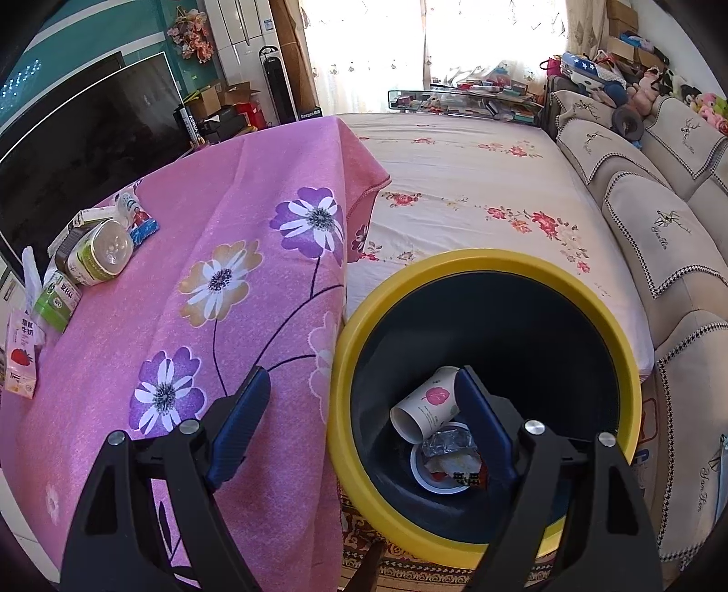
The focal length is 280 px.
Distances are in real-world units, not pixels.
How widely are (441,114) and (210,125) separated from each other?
1.682 metres

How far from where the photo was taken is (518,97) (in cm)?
150.6

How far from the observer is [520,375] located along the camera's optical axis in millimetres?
258

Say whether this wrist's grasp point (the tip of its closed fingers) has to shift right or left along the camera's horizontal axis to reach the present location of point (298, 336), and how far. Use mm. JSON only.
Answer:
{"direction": "left", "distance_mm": 33}

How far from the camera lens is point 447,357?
298 millimetres

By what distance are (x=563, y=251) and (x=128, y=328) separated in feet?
3.659

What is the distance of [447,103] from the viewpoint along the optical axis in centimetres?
174.9

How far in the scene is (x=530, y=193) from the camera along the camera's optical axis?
1018 millimetres

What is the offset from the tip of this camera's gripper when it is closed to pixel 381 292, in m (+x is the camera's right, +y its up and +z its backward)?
(0.014, 0.041, -0.073)

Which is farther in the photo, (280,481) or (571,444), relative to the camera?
(280,481)

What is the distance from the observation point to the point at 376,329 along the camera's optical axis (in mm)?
200

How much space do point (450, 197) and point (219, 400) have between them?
1125 millimetres

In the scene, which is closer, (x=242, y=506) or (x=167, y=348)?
(x=242, y=506)

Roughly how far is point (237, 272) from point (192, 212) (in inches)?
5.22

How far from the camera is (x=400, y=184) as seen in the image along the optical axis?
1139 millimetres

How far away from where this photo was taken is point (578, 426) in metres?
0.166

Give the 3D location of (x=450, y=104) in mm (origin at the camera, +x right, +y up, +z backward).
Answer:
(708, 1530, -1742)

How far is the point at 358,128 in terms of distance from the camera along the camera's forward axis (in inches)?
66.77

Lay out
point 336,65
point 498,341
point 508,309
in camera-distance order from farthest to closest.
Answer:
1. point 336,65
2. point 498,341
3. point 508,309

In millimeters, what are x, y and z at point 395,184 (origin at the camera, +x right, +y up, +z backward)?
(150, 494, -1138)

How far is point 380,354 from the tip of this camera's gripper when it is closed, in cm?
8.8

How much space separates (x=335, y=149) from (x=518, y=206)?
1009 millimetres

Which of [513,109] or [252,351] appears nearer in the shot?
[252,351]

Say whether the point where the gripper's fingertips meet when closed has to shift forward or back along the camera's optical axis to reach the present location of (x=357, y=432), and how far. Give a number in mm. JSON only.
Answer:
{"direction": "forward", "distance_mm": 37}

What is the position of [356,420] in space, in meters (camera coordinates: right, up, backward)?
(-0.003, -0.082, -0.176)

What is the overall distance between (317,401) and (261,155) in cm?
26.4

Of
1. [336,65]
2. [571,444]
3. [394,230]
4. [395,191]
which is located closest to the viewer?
[571,444]
